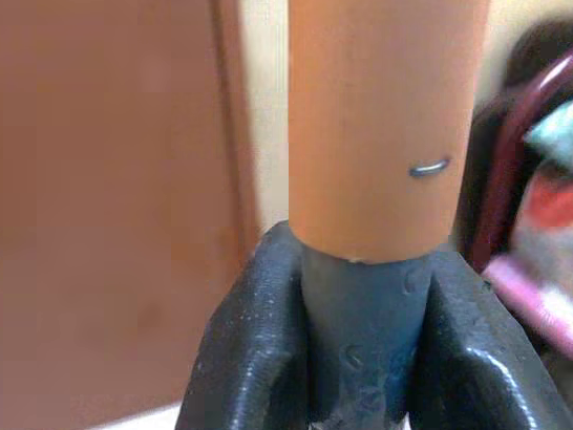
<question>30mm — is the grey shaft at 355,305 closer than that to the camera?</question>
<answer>no</answer>
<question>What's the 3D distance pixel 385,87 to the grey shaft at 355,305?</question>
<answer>roughly 30mm</answer>
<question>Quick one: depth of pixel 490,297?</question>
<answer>roughly 66mm</answer>
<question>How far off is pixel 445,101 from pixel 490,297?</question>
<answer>roughly 32mm</answer>
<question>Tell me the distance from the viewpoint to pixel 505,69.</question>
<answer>roughly 832mm</answer>
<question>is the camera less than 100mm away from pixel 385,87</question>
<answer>yes</answer>
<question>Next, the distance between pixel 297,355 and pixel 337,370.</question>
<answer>roughly 9mm</answer>
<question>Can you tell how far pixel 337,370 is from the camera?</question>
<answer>roughly 66mm</answer>
